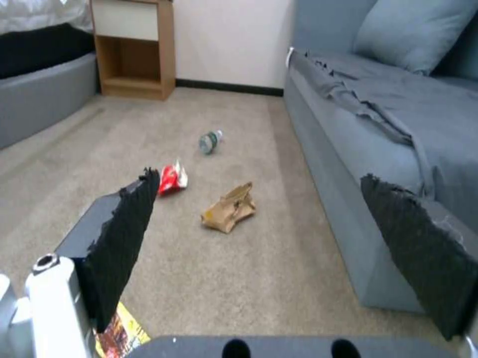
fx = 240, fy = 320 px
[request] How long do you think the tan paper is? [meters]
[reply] 0.156
